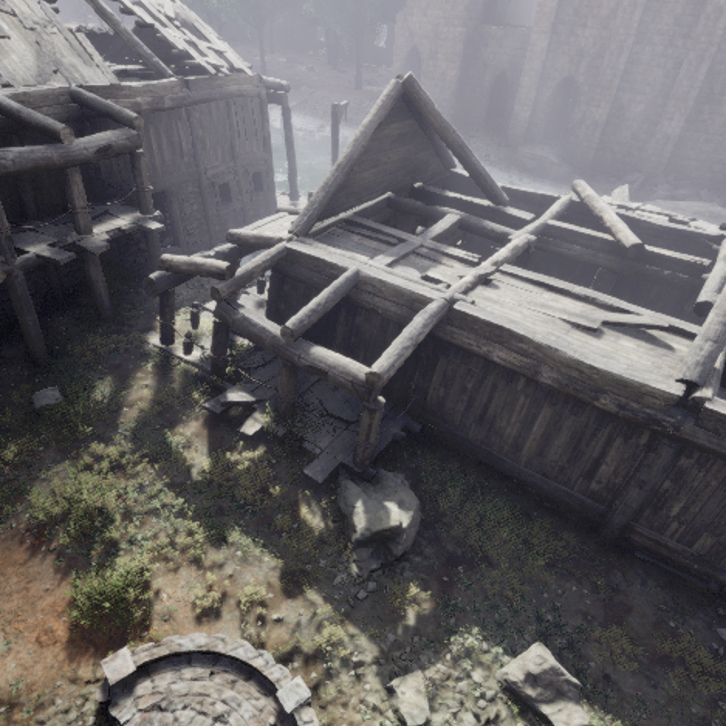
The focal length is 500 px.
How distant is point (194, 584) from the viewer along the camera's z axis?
8621mm

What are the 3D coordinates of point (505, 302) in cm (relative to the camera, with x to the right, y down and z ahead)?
(304, -127, 1103)

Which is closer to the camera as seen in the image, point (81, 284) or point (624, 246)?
point (624, 246)

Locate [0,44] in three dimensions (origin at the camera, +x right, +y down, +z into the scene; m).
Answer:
(-10.44, -9.11, 14.28)

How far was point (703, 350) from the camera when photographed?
29.7 ft

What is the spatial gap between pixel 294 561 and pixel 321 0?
4582cm

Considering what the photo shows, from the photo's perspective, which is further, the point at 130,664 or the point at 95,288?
the point at 95,288

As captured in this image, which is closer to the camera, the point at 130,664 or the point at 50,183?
the point at 130,664

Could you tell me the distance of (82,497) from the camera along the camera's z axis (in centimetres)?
885

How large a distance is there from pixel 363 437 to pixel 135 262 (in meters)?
12.3

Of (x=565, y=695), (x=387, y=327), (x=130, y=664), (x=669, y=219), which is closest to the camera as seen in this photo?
(x=130, y=664)

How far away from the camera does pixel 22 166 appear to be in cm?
1142

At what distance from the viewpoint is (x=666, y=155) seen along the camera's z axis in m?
32.0

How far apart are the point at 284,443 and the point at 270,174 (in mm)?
16771

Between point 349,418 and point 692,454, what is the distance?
6.74 m

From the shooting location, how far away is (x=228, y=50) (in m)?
21.4

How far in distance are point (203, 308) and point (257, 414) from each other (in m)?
5.67

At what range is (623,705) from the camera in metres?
7.92

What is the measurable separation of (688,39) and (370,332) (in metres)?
30.0

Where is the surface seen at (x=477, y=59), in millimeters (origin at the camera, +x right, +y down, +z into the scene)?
(8073, -21667, 37819)

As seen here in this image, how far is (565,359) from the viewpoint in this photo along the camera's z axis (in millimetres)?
9560

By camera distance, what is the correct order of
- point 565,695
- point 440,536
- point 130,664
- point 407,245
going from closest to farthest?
point 130,664 < point 565,695 < point 440,536 < point 407,245

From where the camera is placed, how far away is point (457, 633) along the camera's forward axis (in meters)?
8.52
